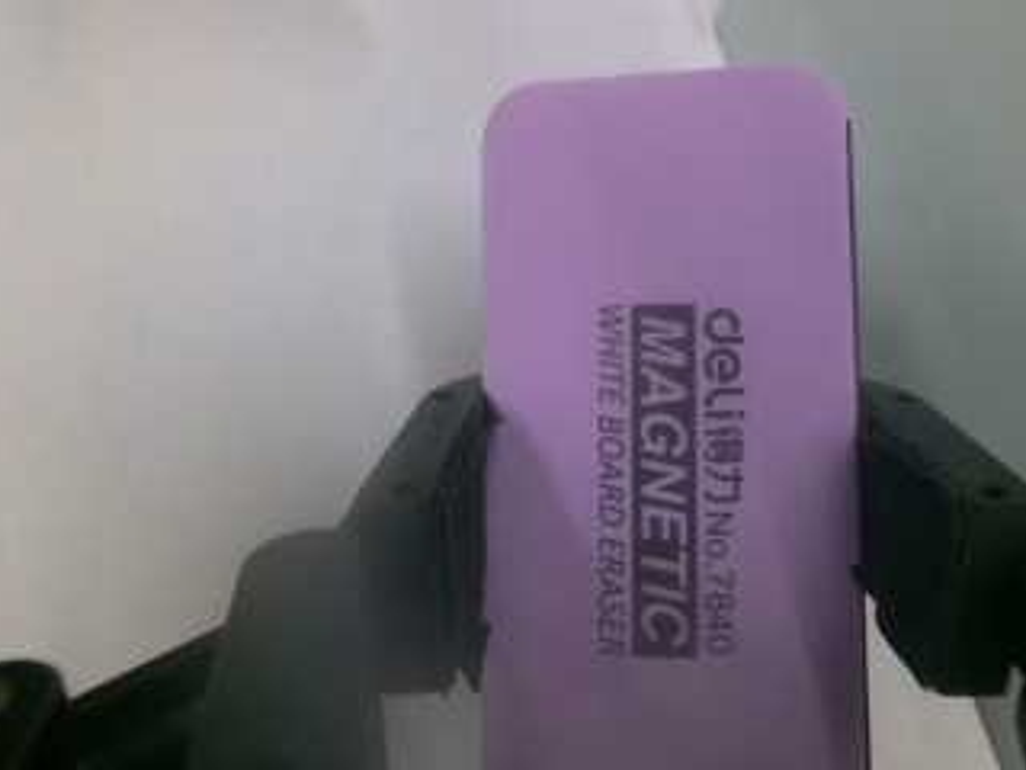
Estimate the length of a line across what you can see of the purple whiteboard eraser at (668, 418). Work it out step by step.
Actual size ≈ 4.1 cm
Opposite edges: (504, 418), (854, 418)
Size in the image = 854 − 504 = 350 px
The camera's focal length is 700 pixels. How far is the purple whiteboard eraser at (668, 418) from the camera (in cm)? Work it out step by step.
Distance from the camera = focal length × actual size ÷ size in the image = 700 × 4.1 ÷ 350 = 8.2 cm
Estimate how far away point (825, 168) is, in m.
0.082
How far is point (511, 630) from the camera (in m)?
0.082
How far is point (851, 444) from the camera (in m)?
0.079
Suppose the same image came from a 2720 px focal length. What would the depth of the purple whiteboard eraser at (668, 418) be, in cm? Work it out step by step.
Distance from the camera = focal length × actual size ÷ size in the image = 2720 × 4.1 ÷ 350 = 31.9 cm
